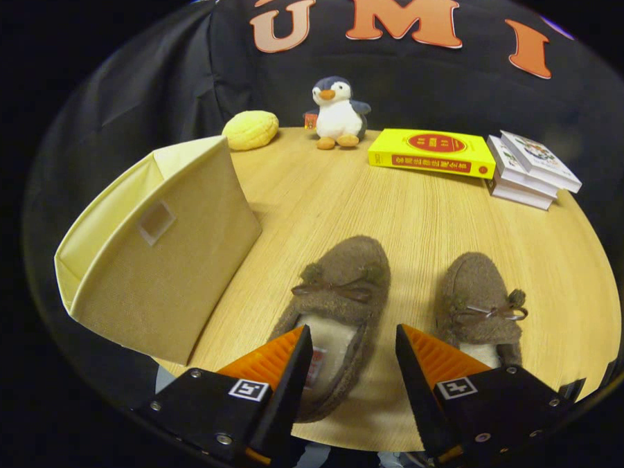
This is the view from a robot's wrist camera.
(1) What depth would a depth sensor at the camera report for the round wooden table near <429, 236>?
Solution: Looks like 11.6 inches.
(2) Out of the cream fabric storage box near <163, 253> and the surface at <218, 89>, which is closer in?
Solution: The cream fabric storage box near <163, 253>.
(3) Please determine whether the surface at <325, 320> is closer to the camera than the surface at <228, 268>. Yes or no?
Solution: Yes.
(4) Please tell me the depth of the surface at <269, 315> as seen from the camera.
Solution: Approximately 9.9 inches.
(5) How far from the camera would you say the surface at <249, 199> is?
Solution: Depth: 17.3 inches.
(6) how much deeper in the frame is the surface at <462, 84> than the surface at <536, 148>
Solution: The surface at <462, 84> is farther by 4.2 inches.
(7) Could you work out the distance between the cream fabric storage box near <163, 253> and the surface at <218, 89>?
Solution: 44.2 inches or so.
